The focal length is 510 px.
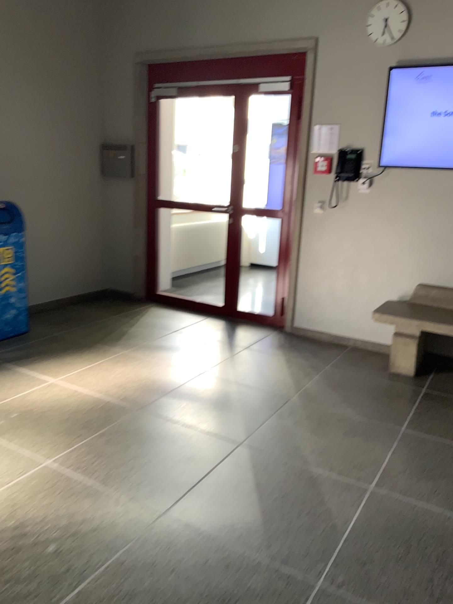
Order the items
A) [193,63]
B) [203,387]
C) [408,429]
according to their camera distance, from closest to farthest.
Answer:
[408,429], [203,387], [193,63]

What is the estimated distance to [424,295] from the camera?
151 inches

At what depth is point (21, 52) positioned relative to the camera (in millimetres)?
4449

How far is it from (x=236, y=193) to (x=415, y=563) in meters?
3.49

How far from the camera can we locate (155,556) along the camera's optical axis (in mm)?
1884

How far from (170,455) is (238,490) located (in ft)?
1.42

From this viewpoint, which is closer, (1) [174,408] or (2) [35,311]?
(1) [174,408]

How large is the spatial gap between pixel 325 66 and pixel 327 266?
1613mm

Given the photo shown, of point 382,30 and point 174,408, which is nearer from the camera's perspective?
point 174,408

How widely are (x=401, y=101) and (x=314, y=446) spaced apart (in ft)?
8.54

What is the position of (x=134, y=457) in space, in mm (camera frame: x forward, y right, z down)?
(2514, -462, 782)

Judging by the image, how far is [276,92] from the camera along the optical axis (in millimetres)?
4395

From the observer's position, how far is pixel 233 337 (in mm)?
4441

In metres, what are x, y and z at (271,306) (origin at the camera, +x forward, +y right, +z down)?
(4.88, 0.42, 0.06)

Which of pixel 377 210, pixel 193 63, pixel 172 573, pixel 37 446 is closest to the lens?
pixel 172 573

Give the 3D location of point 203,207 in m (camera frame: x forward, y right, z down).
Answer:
(4.98, -0.24, -0.91)

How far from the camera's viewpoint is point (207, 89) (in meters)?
4.70

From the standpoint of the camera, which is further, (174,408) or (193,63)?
(193,63)

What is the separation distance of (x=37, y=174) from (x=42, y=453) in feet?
10.1

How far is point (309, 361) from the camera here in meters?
3.96

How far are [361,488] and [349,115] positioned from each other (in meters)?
2.89

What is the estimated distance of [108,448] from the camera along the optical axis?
2.59 m

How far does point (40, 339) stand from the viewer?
411cm
